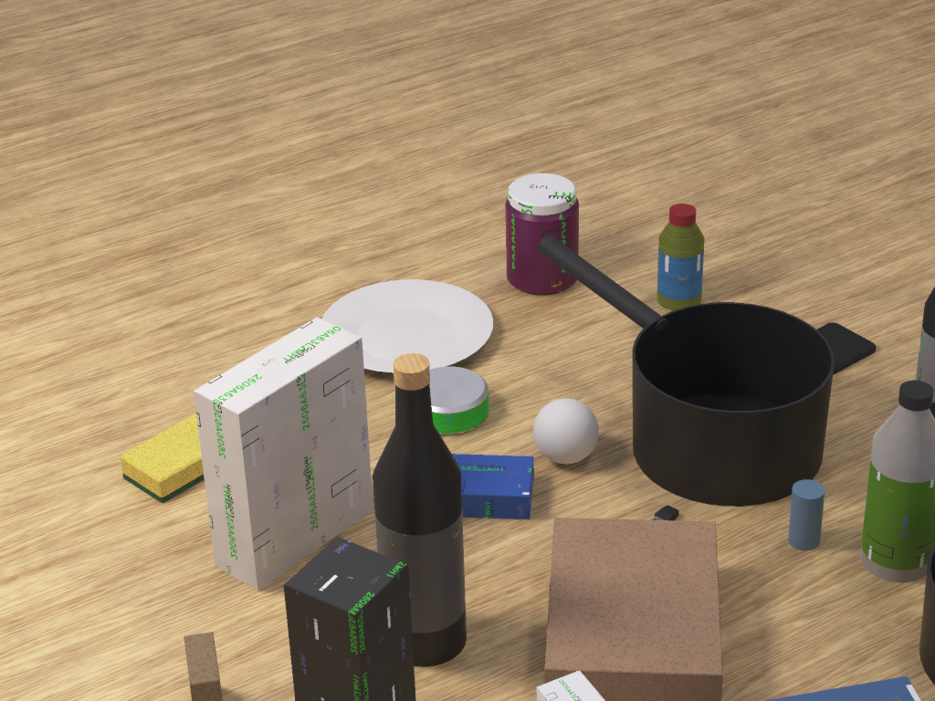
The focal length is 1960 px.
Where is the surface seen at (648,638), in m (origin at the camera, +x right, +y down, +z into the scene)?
(0.156, 0.248, 1.693)

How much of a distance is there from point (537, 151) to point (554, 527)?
864 mm

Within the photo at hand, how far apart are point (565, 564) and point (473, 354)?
17.63 inches

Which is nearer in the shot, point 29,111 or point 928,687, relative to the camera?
point 928,687

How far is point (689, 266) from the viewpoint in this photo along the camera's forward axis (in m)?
2.210

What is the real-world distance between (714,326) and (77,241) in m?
0.828

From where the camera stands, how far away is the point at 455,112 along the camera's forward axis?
2680 millimetres

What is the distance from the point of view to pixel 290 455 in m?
1.814

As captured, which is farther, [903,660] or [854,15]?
[854,15]

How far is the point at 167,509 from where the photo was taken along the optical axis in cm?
195.6

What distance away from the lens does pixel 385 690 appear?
1568mm

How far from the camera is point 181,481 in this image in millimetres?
1971

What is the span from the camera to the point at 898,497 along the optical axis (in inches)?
70.18

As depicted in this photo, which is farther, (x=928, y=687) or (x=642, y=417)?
(x=642, y=417)

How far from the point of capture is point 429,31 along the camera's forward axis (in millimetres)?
2907

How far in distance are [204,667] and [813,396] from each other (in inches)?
25.29

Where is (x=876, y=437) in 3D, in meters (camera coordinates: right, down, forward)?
(0.372, 0.079, 1.788)
